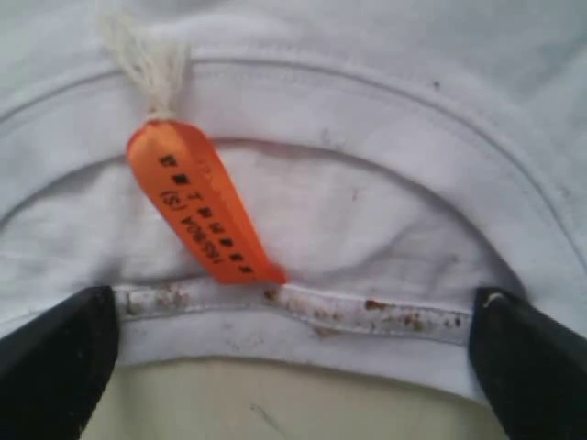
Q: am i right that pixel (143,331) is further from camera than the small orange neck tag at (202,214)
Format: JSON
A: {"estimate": true}
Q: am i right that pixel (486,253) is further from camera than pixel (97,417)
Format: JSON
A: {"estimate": false}
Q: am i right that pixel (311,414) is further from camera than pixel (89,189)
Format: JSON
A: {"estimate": true}
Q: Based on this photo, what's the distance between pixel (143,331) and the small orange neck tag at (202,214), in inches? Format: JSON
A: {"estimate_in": 1.8}
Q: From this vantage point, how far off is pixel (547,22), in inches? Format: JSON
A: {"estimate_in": 3.9}
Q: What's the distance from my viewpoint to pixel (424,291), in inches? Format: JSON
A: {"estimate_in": 4.7}
